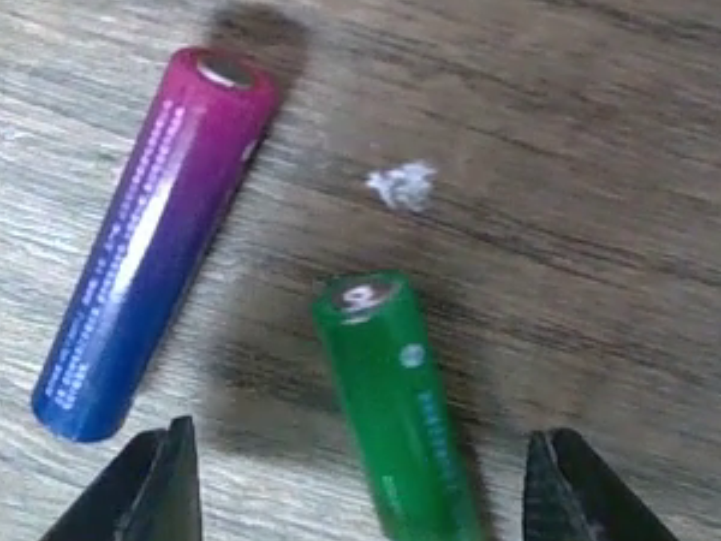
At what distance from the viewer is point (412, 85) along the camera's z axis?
8.9cm

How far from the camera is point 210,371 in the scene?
0.11 m

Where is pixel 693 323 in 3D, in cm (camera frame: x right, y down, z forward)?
(3.4, 0.5, 9.5)

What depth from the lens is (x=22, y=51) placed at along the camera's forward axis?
9.4 cm

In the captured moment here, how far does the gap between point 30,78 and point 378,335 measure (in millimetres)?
44

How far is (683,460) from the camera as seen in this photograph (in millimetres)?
102

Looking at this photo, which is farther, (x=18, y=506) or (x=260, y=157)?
(x=18, y=506)

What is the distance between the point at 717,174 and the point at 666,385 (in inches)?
0.92

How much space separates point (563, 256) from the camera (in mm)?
94

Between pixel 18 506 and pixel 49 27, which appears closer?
pixel 49 27

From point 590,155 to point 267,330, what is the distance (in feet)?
0.13

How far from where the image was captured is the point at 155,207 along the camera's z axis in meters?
0.09

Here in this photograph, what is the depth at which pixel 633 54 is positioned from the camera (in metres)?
0.08

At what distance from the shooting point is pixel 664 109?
0.09 m

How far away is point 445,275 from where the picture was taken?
97 mm

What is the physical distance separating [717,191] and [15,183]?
2.83 inches

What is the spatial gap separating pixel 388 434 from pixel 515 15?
0.04 m

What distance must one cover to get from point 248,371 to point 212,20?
0.127ft

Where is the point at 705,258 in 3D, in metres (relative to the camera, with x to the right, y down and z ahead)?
(0.034, -0.001, 0.092)

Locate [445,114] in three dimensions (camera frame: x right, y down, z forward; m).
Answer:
(0.008, -0.015, 0.090)
